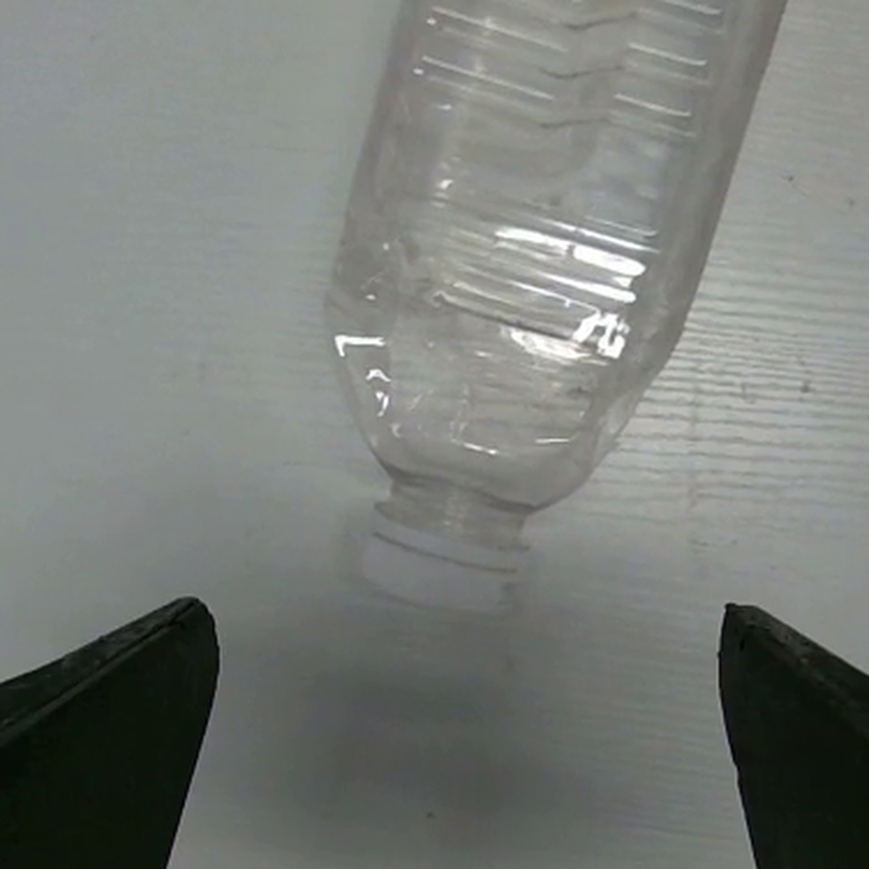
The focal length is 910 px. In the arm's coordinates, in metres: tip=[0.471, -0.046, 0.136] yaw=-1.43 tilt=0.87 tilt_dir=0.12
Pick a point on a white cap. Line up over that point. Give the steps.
White cap: at (428, 569)
Spot straight below the gripper: (470, 588)
Offset right in the picture: about -0.009 m
Offset up in the picture: about 0.004 m
Picture right, in the arm's axes = (cos(yaw), sin(yaw)) = (cos(-1.43), sin(-1.43)) = (0.140, -0.990)
Picture up, in the arm's axes = (-sin(yaw), cos(yaw)) = (0.990, 0.140)
Move = offset right * picture right + offset up * picture up = -0.009 * (0.140, -0.990) + 0.004 * (0.990, 0.140) = (0.003, 0.009) m
New position = tip + move = (0.471, -0.046) + (0.003, 0.009) = (0.474, -0.037) m
Distance to move = sqrt(0.003^2 + 0.009^2) = 0.009 m
Lined up before moving (within 0.02 m)? 0.009 < 0.02, so yes
